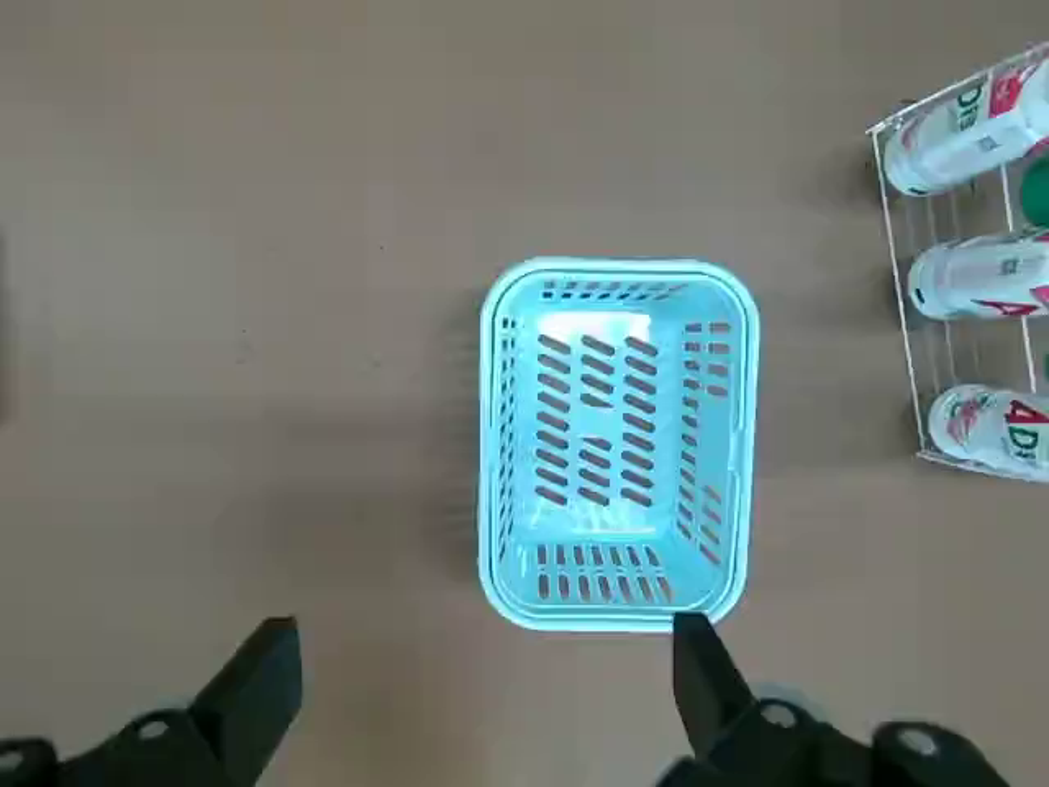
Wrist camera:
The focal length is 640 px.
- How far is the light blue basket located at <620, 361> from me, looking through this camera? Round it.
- It's 24 in away.
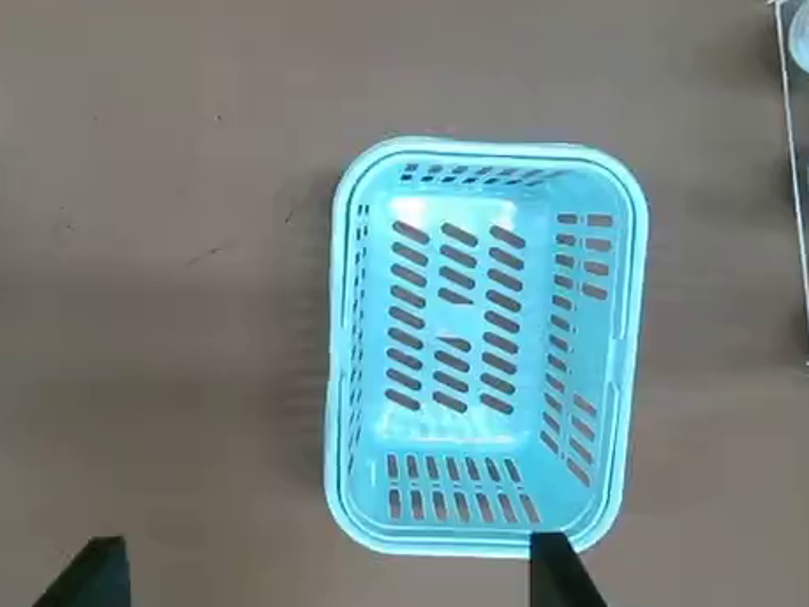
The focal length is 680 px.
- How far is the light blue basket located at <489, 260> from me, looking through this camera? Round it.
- It's 23 in away.
